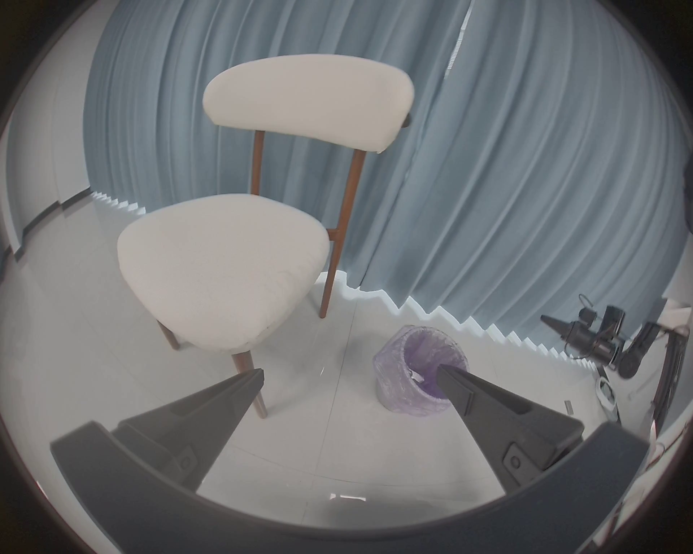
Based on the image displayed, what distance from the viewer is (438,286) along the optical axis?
2.697ft

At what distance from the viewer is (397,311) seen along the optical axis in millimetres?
900

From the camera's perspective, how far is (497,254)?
2.253ft

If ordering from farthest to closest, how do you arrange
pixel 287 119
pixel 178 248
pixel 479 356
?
pixel 479 356
pixel 287 119
pixel 178 248

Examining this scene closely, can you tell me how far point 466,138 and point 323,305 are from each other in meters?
0.800

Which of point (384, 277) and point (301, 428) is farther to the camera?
point (384, 277)

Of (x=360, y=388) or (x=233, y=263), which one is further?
(x=360, y=388)

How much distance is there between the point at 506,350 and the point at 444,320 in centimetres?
48.0

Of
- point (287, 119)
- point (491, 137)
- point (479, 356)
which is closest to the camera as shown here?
point (287, 119)

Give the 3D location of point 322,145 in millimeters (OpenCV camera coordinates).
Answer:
(-82, -450, 551)

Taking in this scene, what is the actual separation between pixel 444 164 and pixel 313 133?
476mm

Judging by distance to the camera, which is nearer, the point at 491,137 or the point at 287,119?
the point at 287,119

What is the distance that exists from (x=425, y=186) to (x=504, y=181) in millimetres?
306

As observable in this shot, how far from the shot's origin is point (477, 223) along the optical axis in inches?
24.60

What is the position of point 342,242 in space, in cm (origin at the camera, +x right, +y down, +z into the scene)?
(-1.1, -10.0, 52.4)

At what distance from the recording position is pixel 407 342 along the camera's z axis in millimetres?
507

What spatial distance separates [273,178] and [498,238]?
976 mm

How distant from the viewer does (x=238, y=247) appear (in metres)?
0.277

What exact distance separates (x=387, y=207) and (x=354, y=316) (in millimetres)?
469

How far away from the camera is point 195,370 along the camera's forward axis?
0.453 meters

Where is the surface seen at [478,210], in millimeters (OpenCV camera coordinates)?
(514, -260, 610)

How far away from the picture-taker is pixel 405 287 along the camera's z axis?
2.706 ft

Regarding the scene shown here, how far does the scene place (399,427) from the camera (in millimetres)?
498
